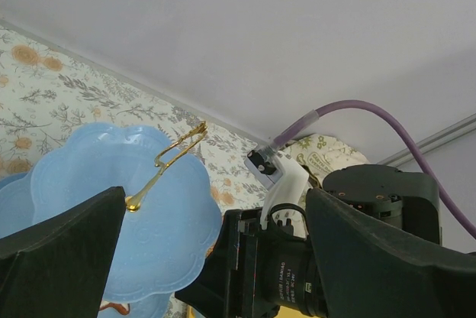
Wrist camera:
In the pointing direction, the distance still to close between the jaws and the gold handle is 0.064 m.
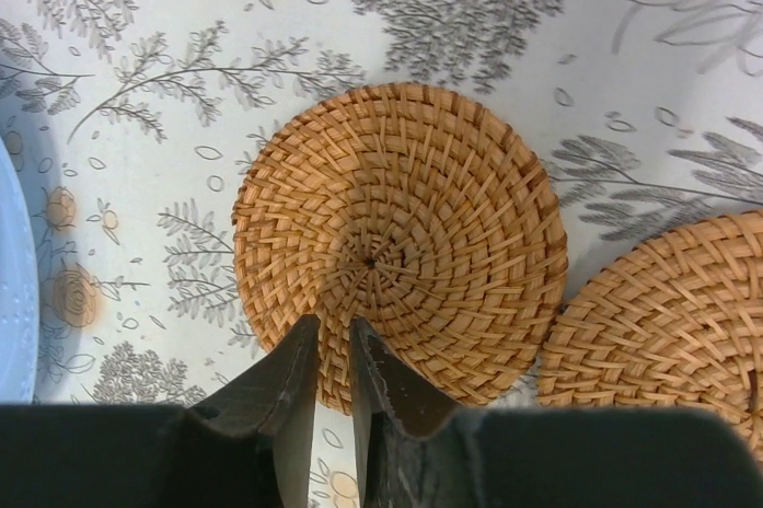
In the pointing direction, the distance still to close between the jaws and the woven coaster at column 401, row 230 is 0.018 m.
